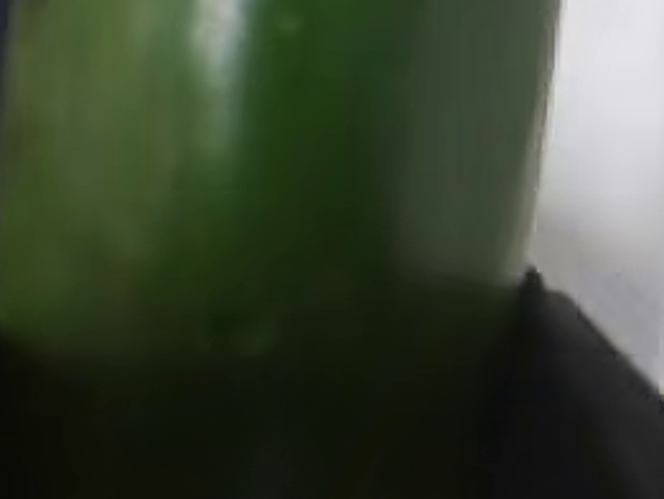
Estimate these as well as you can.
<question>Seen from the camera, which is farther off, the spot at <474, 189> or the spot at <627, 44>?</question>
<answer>The spot at <627, 44>.</answer>
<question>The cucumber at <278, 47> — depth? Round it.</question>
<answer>About 9 centimetres.</answer>
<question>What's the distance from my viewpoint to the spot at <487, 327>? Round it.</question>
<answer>About 11 centimetres.</answer>
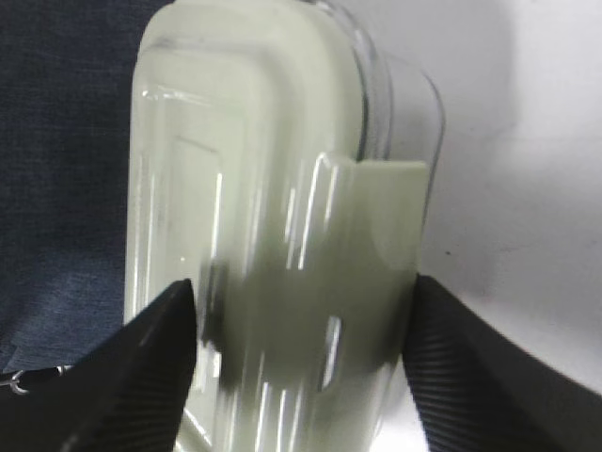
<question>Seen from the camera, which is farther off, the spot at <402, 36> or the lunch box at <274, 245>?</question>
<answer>The spot at <402, 36>.</answer>
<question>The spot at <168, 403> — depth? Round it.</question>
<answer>About 10 centimetres.</answer>
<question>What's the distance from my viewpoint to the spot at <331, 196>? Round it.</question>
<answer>About 9 centimetres.</answer>
